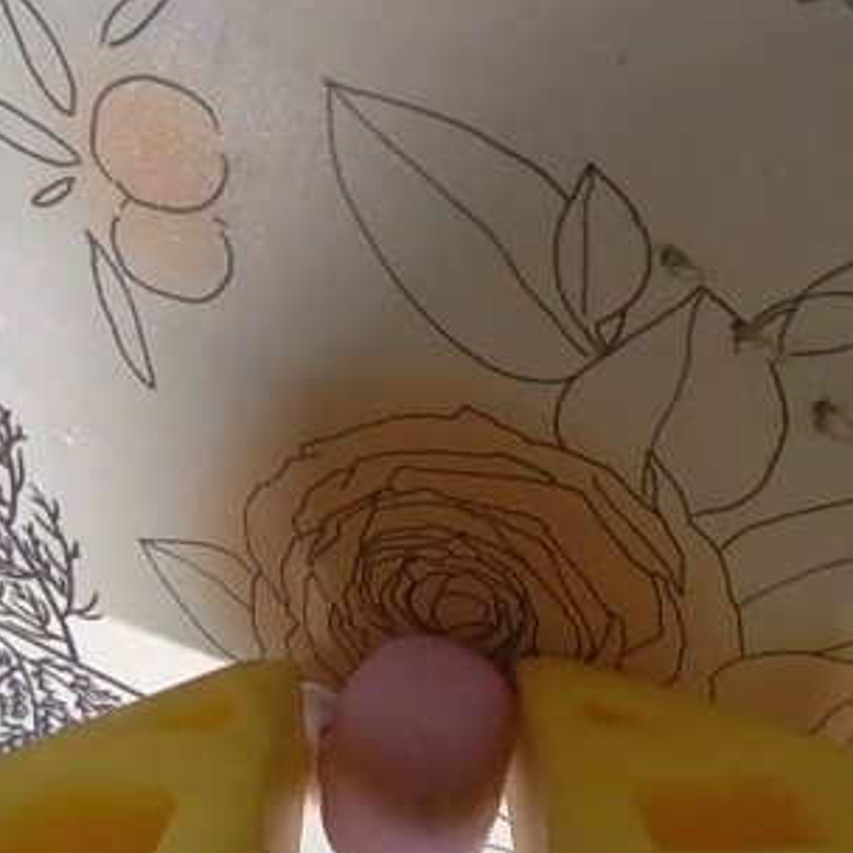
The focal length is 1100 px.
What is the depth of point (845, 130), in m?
0.064
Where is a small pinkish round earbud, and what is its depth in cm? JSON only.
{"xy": [422, 750], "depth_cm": 8.5}
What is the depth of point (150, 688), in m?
0.105
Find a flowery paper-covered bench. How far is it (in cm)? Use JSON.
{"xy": [607, 40], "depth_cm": 6.6}
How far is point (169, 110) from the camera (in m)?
0.075
